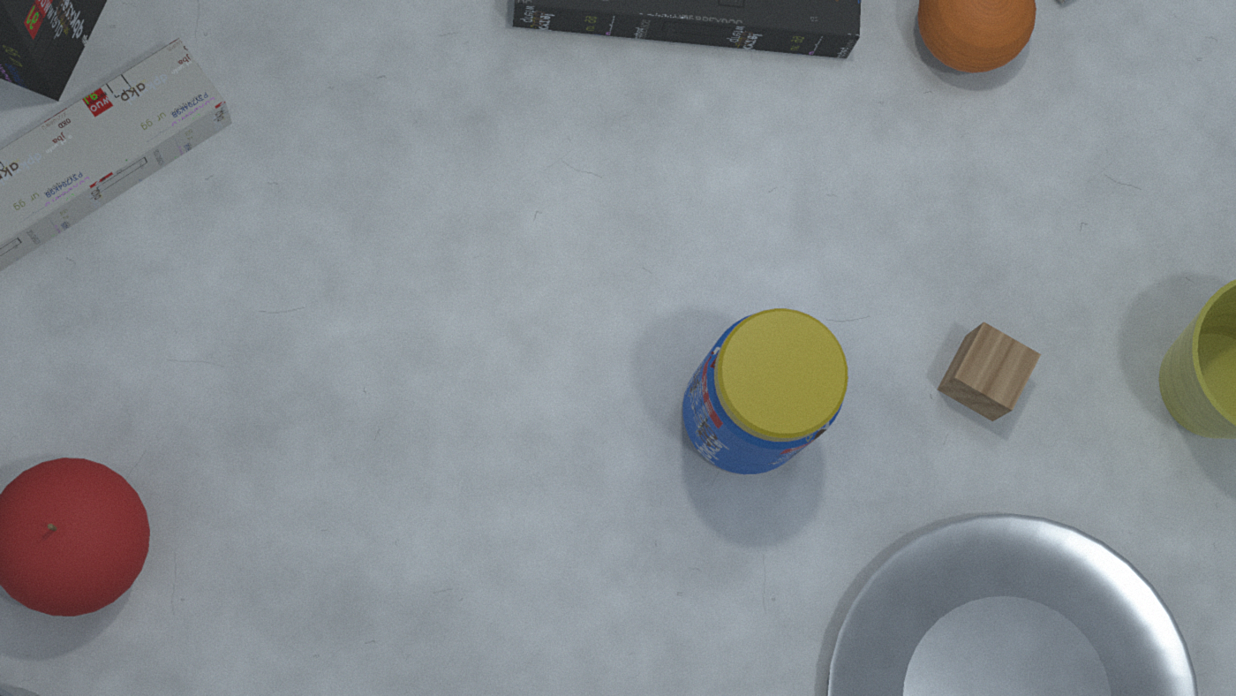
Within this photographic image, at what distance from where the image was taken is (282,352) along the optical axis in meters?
1.00

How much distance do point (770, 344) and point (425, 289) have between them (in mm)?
211

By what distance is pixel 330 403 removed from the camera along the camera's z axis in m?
1.00

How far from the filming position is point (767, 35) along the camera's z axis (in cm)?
104.5

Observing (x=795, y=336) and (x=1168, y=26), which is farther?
(x=1168, y=26)

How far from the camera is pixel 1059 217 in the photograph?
1.06 m

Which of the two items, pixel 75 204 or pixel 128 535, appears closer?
pixel 128 535

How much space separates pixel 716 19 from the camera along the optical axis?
1.03 m

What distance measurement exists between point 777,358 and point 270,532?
0.29 meters

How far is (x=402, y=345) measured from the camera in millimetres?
1011

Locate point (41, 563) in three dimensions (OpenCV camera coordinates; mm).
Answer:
(-278, 104, 900)

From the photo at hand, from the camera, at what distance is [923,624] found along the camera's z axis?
100.3 centimetres

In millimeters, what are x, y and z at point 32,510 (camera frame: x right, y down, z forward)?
(-284, 79, 904)

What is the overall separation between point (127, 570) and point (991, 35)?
0.54 meters

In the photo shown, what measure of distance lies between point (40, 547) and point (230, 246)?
0.20 metres

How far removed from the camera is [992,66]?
3.429ft

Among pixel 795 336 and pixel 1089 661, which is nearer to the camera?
pixel 795 336
